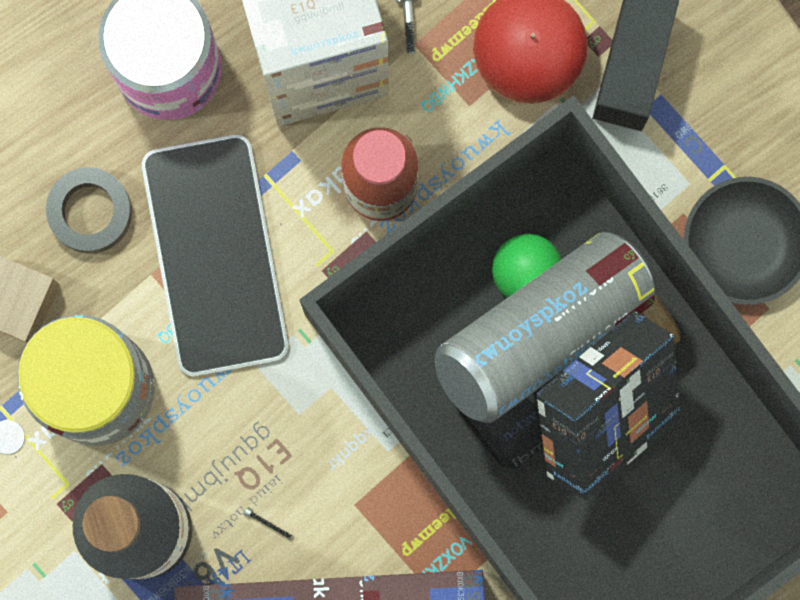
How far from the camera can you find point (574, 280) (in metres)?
1.876

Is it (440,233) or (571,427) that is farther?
(440,233)

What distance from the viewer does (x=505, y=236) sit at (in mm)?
2004

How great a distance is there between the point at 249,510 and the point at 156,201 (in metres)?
0.199

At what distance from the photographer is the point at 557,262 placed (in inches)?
74.84

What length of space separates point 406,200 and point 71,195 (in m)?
0.215

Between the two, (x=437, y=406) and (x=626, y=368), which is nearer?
(x=626, y=368)

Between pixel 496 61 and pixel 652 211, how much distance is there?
147 millimetres

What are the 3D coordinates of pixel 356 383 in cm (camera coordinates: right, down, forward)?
(-2.7, 5.1, 197.9)

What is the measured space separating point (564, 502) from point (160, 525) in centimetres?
28.4

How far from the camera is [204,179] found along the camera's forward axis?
2.002m

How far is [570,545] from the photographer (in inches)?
78.27

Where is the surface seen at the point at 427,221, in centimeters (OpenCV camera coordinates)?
(1.6, -4.6, 190.6)

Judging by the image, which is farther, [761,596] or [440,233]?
[440,233]

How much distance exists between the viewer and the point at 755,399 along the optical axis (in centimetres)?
199.6

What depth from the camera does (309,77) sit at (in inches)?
73.16

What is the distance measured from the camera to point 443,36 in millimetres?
2018

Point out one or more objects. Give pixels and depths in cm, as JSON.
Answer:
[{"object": "ball", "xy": [522, 262], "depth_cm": 196.0}]
